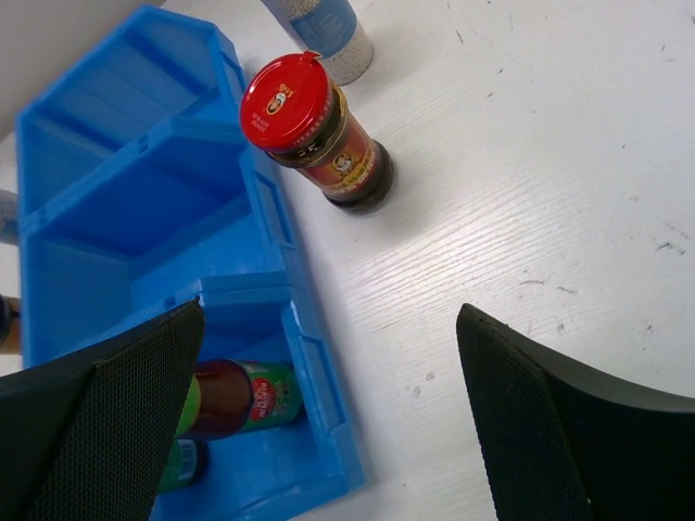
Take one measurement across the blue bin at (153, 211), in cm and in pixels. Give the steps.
Real size ≈ 25.3 cm
Edge pixels: (22, 318), (297, 239)
Apparent size = sqrt((297 - 22)^2 + (318 - 239)^2) = 286 px
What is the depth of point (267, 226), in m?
0.357
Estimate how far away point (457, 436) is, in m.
0.306
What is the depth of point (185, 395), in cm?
13.5
